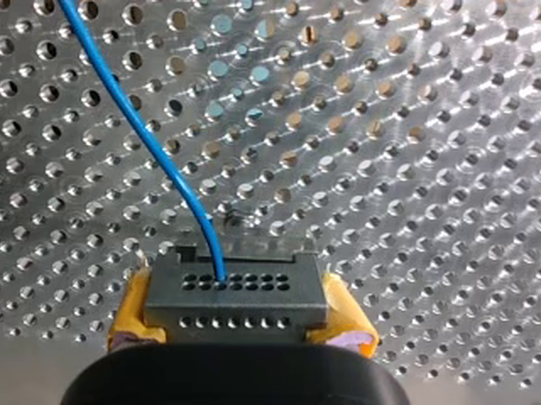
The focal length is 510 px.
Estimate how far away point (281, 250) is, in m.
0.133
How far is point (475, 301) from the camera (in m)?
0.297
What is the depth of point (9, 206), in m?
0.278
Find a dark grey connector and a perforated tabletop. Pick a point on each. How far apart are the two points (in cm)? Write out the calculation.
Dark grey connector: at (235, 292), depth ≈ 11.8 cm
Perforated tabletop: at (418, 169), depth ≈ 26.2 cm
Offset across the image ≈ 10.5 cm
Depth offset = 26.2 - 11.8 = 14.4 cm
Straight-line distance = sqrt(offset across the image^2 + depth offset^2) = sqrt(10.5^2 + 14.4^2) = 17.8 cm
